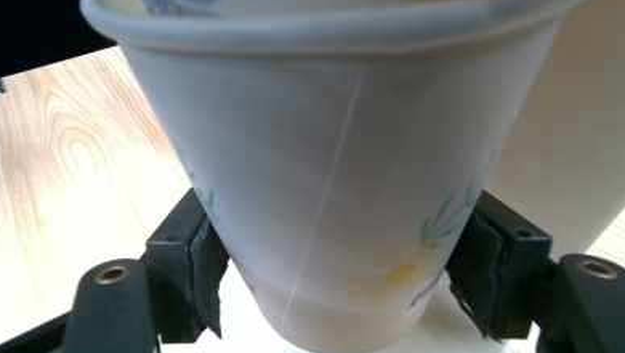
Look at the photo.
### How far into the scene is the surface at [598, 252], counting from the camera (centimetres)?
~18.1 centimetres

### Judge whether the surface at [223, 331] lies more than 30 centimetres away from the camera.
Nope

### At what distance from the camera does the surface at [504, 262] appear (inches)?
~2.8 inches

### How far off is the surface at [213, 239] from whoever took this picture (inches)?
~3.1 inches

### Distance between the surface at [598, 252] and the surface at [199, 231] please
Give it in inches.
~8.0 inches

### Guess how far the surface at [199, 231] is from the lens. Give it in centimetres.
~7.3 centimetres

